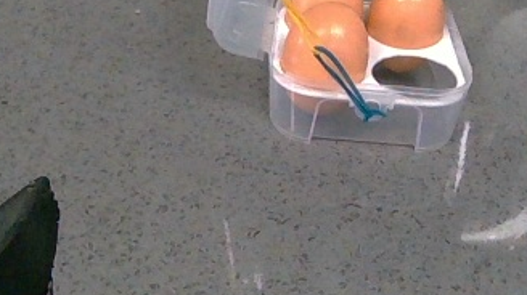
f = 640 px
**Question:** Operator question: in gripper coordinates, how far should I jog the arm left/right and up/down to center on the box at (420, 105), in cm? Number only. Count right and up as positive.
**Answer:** +6.7, -9.8

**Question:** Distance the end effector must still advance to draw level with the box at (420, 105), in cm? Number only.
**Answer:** 17.7

